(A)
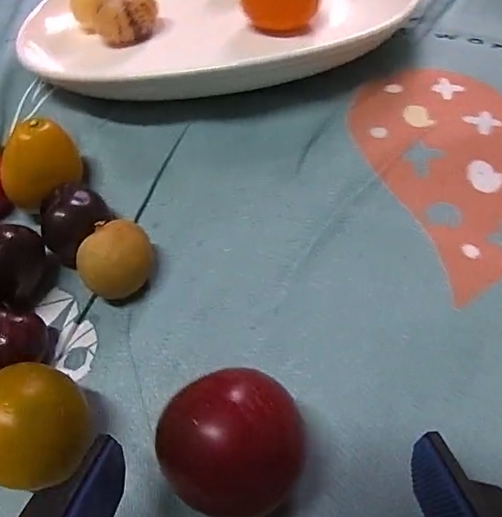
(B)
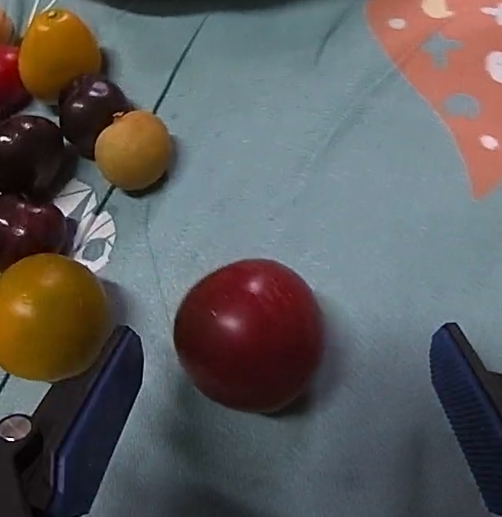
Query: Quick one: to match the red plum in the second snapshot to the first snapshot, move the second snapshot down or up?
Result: down
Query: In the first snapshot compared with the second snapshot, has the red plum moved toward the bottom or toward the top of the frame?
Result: toward the bottom
